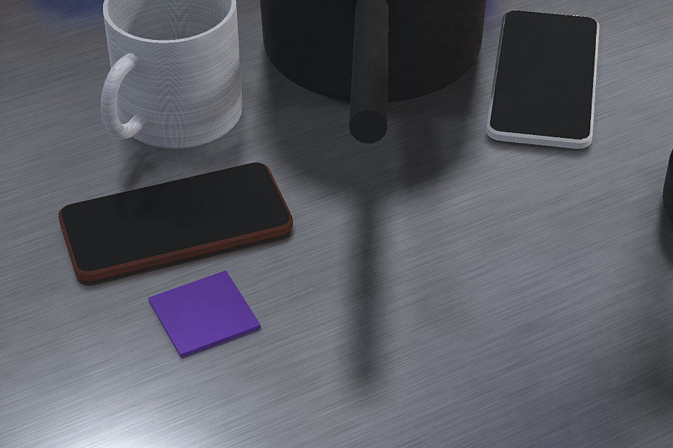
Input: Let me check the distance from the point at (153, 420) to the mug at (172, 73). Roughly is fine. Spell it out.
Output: ten inches
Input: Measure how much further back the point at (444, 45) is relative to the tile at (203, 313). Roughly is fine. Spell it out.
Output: five inches
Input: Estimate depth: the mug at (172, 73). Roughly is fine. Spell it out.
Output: thirty-seven inches
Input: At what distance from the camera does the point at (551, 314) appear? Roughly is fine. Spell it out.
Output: thirty-four inches
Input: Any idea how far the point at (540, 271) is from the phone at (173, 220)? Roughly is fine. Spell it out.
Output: nine inches
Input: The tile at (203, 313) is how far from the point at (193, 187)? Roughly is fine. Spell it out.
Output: four inches
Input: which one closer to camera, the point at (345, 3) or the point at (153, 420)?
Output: the point at (153, 420)
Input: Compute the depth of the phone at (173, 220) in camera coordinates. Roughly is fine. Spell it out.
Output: thirty-six inches
